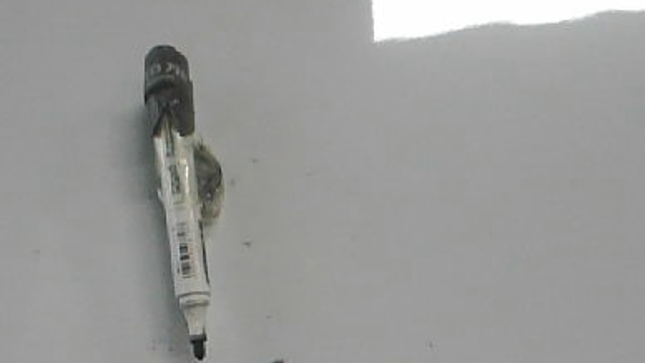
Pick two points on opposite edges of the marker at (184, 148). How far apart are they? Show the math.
Real size ≈ 11.2 cm
Opposite edges: (169, 47), (208, 309)
Apparent size = √((208 − 169)² + (309 − 47)²) = 265 px
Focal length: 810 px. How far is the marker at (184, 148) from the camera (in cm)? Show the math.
Distance = focal length × real size / apparent size = 810 × 11.2 / 265 = 34.2 cm
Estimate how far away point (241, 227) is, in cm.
36.5
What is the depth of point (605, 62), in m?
0.371
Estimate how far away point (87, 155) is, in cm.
37.9
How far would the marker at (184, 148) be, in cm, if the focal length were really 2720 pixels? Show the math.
Distance = focal length × real size / apparent size = 2720 × 11.2 / 265 = 115.0 cm
